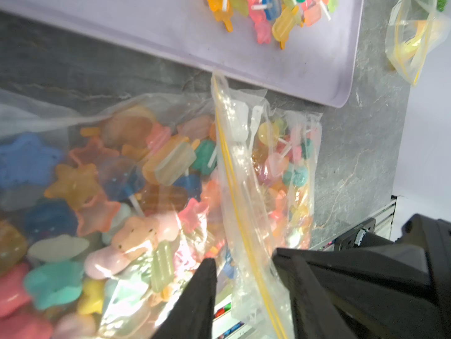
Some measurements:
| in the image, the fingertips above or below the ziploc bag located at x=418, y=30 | Below |
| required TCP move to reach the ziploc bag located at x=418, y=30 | Right by 282 mm; up by 99 mm; forward by 329 mm |
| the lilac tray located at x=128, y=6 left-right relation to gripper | Left |
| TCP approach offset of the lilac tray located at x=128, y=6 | 73 mm |
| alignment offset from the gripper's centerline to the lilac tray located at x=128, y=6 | Left by 65 mm; up by 102 mm |
